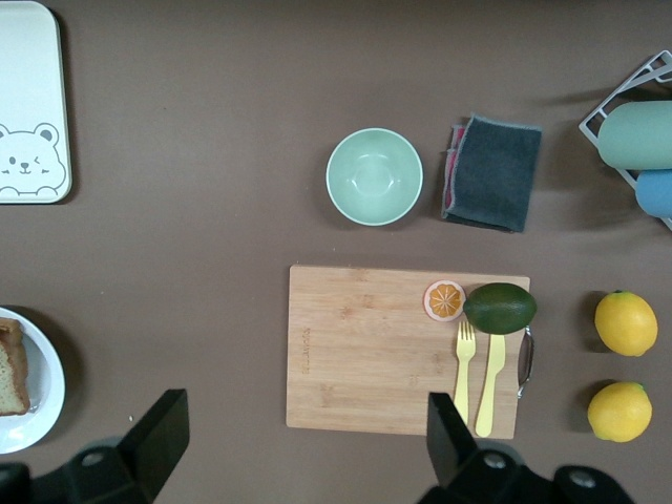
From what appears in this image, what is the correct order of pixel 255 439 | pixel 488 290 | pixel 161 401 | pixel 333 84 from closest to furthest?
pixel 161 401 < pixel 488 290 < pixel 333 84 < pixel 255 439

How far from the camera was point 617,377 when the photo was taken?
1.896 ft

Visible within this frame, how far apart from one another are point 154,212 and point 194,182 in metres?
0.074

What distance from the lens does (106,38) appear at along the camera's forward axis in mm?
554

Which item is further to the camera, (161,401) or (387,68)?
(387,68)

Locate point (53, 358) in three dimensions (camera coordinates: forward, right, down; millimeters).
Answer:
(575, -408, 150)

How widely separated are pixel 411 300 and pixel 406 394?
13.7cm

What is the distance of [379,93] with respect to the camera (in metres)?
0.548

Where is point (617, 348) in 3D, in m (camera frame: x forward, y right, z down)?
(0.533, 0.370, 0.125)

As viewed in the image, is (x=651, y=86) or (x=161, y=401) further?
(x=651, y=86)

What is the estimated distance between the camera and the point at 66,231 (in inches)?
23.10

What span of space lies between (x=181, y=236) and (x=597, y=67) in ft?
2.011

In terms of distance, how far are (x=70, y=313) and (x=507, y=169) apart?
0.658m

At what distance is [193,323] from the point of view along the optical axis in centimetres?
59.4

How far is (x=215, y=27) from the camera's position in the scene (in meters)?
0.547

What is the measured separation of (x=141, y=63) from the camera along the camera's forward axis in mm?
556

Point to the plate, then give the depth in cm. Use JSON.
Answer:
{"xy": [48, 381], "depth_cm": 59.2}

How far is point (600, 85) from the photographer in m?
0.535
